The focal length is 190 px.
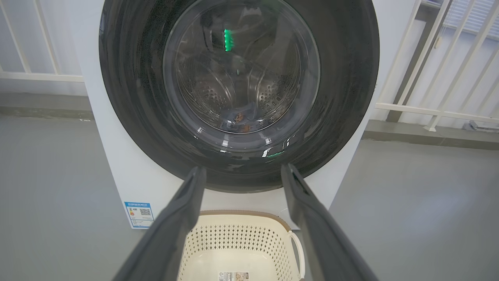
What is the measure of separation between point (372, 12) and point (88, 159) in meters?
1.018

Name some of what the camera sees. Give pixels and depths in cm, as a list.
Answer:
- clothes [239, 118]: 43.5 cm

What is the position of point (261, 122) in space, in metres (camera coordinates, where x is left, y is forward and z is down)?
(-0.030, 0.437, -0.031)

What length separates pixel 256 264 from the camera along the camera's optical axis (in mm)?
502

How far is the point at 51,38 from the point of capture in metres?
0.886

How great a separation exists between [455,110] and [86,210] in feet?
7.503

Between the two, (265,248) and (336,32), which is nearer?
(336,32)

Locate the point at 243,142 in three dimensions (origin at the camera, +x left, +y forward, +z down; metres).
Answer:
(0.011, 0.443, 0.013)

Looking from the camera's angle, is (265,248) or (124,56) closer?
(124,56)

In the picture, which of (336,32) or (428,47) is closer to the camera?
(336,32)

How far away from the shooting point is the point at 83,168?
72.6cm

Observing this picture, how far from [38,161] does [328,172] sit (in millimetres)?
1065

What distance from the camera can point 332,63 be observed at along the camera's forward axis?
0.331m

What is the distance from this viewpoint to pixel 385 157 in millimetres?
1135

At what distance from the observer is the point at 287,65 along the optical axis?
14.68 inches

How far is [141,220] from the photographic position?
0.528m

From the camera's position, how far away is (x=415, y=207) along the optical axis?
0.767 meters

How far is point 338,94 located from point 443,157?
141.4 centimetres
